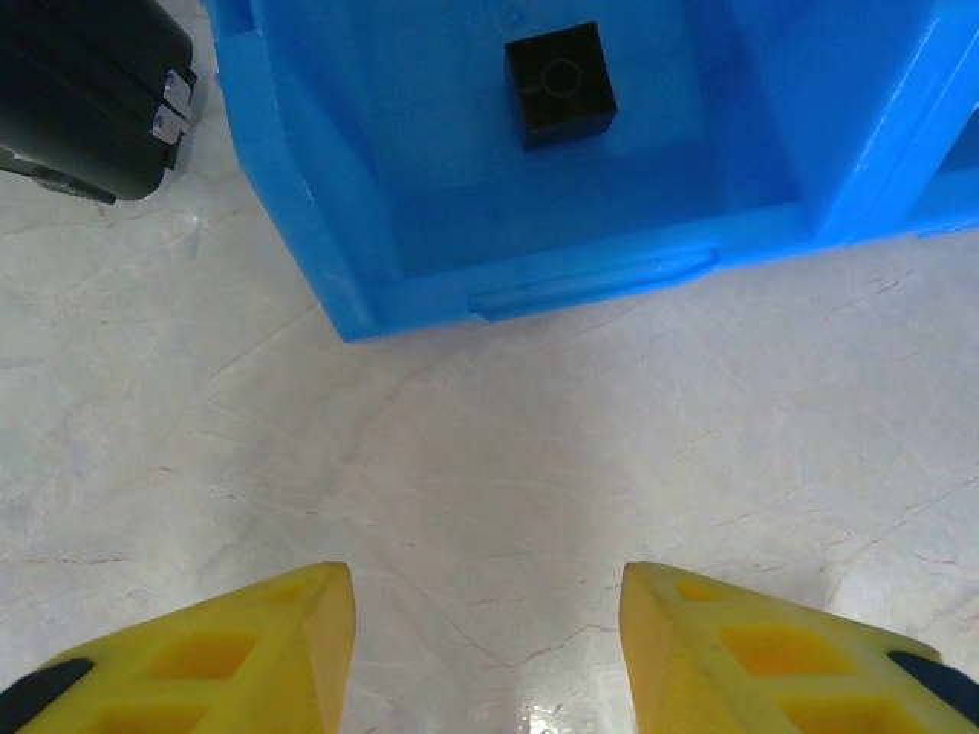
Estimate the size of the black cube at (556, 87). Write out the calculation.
Physical size ≈ 3.2 cm
Endpoints: (516, 97), (607, 75)
Size in pixels = sqrt((607 - 516)^2 + (97 - 75)^2) = 94 px
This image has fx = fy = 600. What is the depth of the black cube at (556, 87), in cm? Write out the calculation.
Depth = focal length * physical size / size in pixels = 600 * 3.2 / 94 = 20.4 cm
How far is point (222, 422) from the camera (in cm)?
23.3
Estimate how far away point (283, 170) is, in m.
0.124
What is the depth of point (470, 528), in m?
0.231
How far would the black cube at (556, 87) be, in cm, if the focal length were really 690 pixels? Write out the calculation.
Depth = focal length * physical size / size in pixels = 690 * 3.2 / 94 = 23.5 cm
